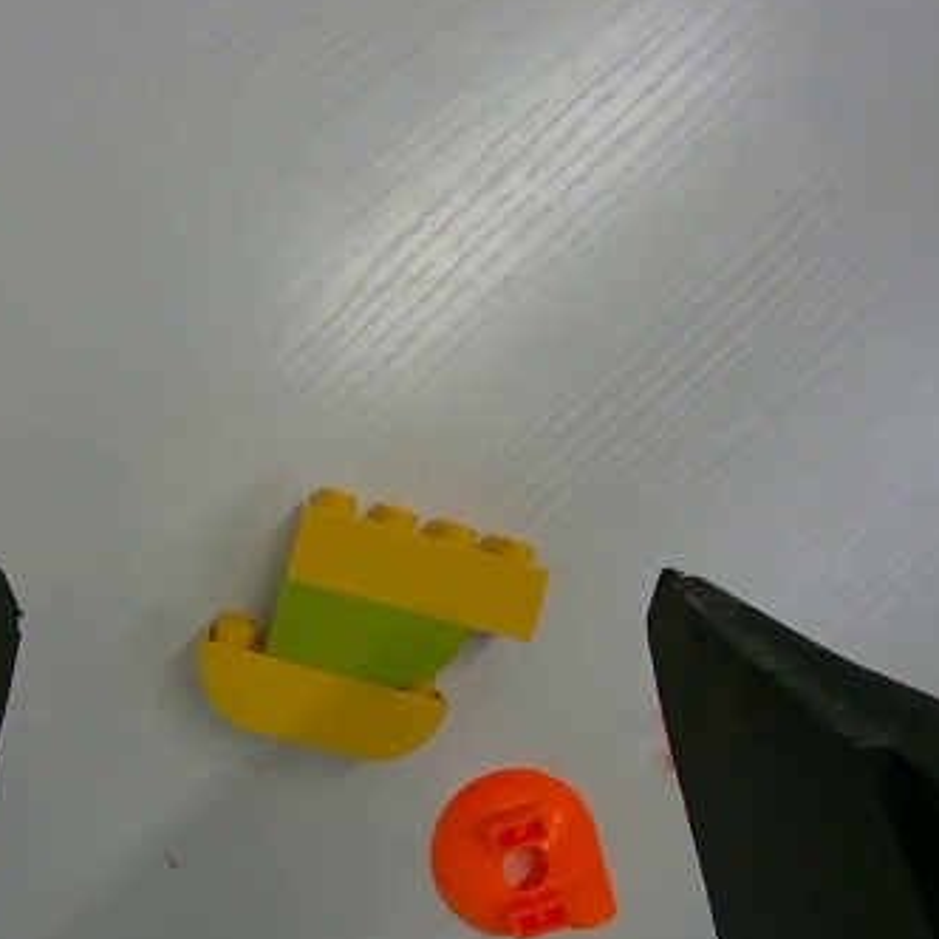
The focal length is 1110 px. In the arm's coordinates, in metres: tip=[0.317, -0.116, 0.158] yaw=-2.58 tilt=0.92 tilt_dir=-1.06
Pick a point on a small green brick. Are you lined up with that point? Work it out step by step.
Small green brick: at (340, 632)
Spot straight below the gripper: (315, 561)
Offset right in the picture ≈ 0.007 m
Offset up in the picture ≈ -0.017 m
Picture right, in the arm's axes = (cos(yaw), sin(yaw)) = (cos(-2.58), sin(-2.58)) = (-0.846, -0.533)
Picture up, in the arm's axes = (-sin(yaw), cos(yaw)) = (0.533, -0.846)
Move = offset right × picture right + offset up × picture up = 0.007 × (-0.846, -0.533) + (-0.017) × (0.533, -0.846) = (-0.015, 0.011) m
Target = tip + move = (0.317, -0.116) + (-0.015, 0.011) = (0.302, -0.105) m
Distance to move = √((-0.015)² + 0.011²) = 0.019 m
Lined up (within 0.02 m)? 0.019 < 0.02, so yes
